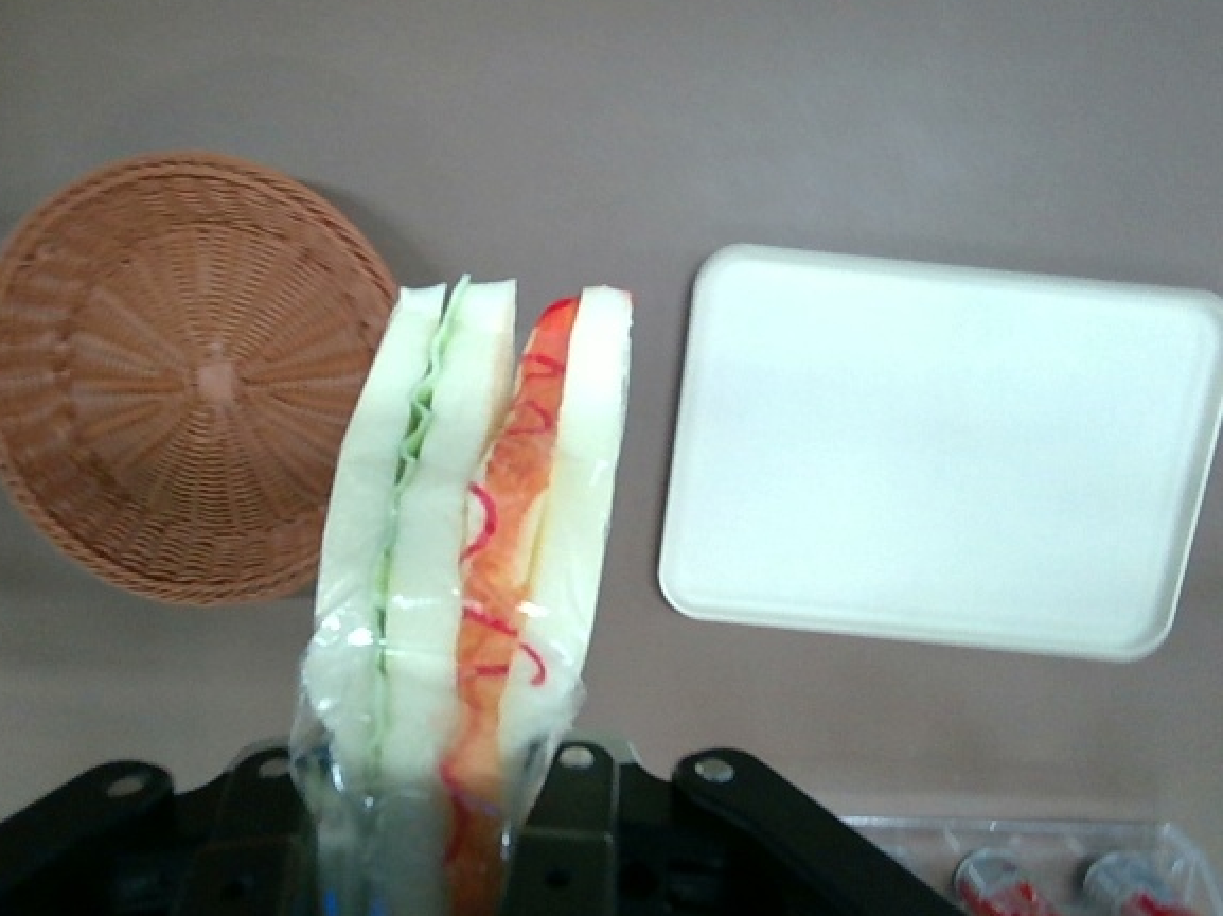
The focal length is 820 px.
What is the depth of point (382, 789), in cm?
11.1
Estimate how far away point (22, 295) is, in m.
0.538
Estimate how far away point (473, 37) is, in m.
0.548
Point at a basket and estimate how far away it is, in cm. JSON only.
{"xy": [166, 378], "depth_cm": 57.9}
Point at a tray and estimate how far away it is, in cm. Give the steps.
Pixel: (948, 456)
Endpoints: (925, 641), (963, 268)
Span in the image = √((963 - 925)² + (641 - 268)²) = 375 px
True span ≈ 27.2 cm
Distance from the camera = focal length · true span / span in the image = 820 · 27.2 / 375 = 59.5 cm
